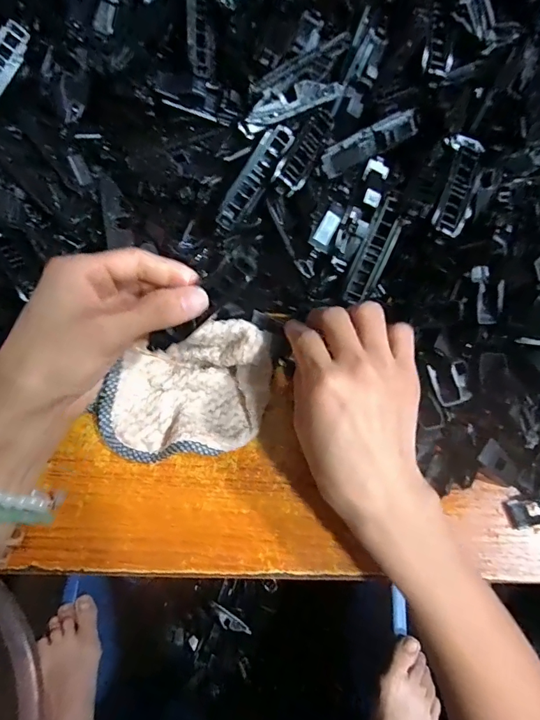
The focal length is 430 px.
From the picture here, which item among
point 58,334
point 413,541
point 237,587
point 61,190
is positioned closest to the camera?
point 58,334

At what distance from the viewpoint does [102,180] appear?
312mm

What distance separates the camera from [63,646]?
48.8 cm

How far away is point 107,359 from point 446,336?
0.220m

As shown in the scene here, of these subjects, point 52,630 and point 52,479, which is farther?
point 52,630

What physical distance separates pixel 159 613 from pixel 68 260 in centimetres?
69.3

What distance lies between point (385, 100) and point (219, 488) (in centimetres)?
29.7

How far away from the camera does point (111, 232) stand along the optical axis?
0.313m

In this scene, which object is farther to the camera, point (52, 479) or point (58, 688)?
point (58, 688)

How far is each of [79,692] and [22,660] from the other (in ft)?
0.336

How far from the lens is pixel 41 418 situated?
0.679ft

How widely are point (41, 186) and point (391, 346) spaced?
0.274 metres

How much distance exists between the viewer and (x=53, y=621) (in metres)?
0.501

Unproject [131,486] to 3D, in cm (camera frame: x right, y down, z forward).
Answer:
(-9.5, 8.7, 29.2)

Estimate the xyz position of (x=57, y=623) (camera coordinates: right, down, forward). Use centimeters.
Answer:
(-24.9, 30.9, 50.0)

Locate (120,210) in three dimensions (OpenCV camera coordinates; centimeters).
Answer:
(-11.0, -10.9, 31.3)

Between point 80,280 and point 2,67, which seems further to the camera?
point 2,67

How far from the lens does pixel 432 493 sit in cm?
23.5

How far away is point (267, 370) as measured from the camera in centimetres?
29.6

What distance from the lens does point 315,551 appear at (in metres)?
0.277

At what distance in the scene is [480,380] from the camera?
299mm

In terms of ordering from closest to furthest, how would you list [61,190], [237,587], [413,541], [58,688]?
1. [413,541]
2. [61,190]
3. [58,688]
4. [237,587]

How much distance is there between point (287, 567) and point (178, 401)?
0.443ft
